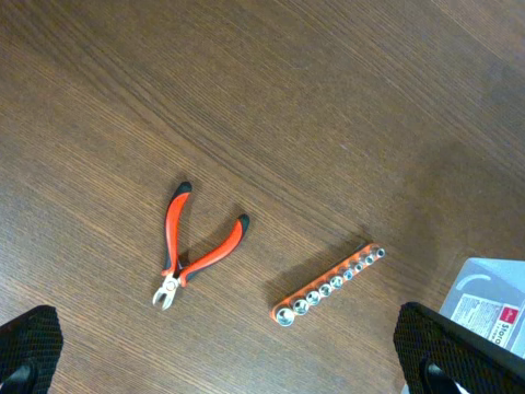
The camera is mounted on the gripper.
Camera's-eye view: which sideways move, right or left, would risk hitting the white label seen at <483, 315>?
right
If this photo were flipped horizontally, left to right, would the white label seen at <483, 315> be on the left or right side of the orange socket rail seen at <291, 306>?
left
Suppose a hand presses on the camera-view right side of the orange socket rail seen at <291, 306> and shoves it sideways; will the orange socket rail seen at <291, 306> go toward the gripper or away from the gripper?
toward the gripper
